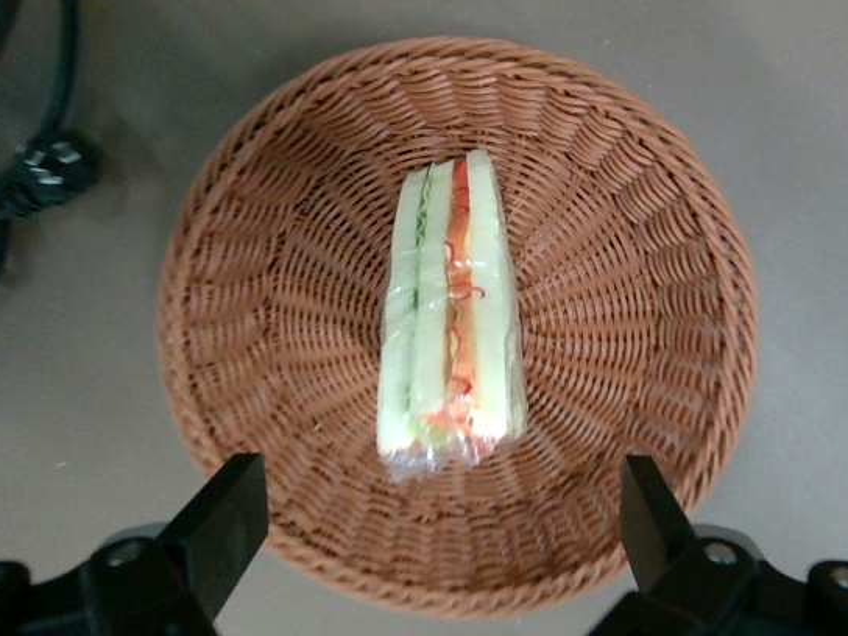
Could you work out how far sideways the hand has to go to line up with the basket at x=646, y=276?
Options: 9.5 centimetres left | 9.5 centimetres right
9.5 centimetres right
does the sandwich at x=451, y=315 fall within 4 centimetres of gripper tips
Options: Yes | No
No
Along the tool's pointing axis, how far past the tip is the basket at x=646, y=276?
Options: 8.0 centimetres | 16.9 centimetres
16.9 centimetres
How far is the basket at x=646, y=276 displaced vertically from the end effector's aim, in the end effector frame?
Options: 2.1 centimetres up | 2.1 centimetres down
2.1 centimetres up
